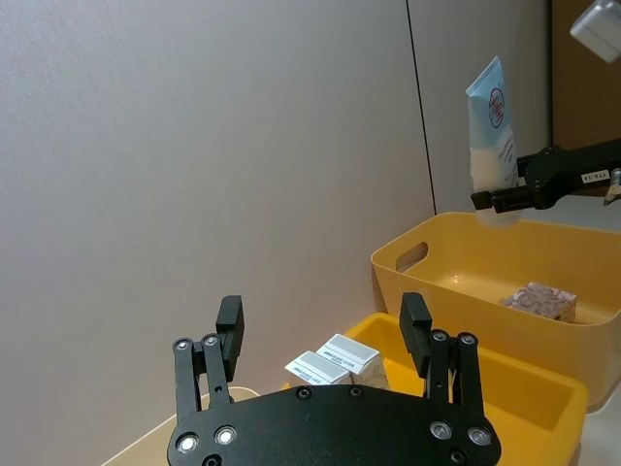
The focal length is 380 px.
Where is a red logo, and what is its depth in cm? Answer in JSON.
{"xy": [497, 99], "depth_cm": 35.9}
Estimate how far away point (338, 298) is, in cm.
53.4
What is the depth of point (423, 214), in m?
0.628
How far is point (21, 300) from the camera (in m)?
0.310
